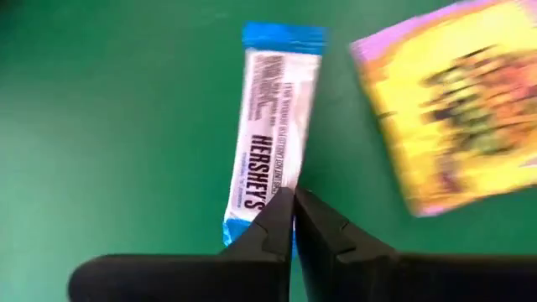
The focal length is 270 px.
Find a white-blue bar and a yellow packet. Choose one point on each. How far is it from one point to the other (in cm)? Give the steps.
White-blue bar: pixel (270, 135), depth ≈ 10.8 cm
Yellow packet: pixel (461, 101), depth ≈ 10.1 cm
Offset in the image plane ≈ 7.3 cm
Depth offset = 10.8 - 10.1 = 0.7 cm
Distance = √(offset in the image plane² + depth offset²) = √(7.3² + 0.7²) = 7.3 cm
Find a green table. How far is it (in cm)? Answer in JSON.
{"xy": [110, 118], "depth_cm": 13.2}
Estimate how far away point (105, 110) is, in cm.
13.2
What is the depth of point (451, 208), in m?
0.11
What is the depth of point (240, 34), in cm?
12.3
